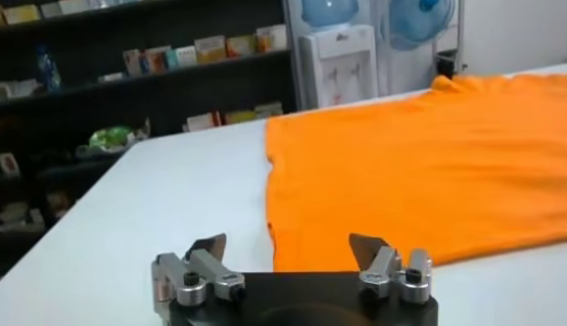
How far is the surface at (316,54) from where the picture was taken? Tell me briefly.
1.49 meters or so.
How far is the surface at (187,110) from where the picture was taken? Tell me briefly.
1.87 meters or so.
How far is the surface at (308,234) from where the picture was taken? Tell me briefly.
0.30 meters or so.
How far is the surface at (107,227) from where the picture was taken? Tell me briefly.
0.37 meters or so.
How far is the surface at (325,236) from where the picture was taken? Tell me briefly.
0.29 meters or so.
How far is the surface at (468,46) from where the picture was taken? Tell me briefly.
1.96 meters or so.
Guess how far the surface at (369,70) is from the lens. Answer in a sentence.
The surface at (369,70) sits about 1.57 meters away.
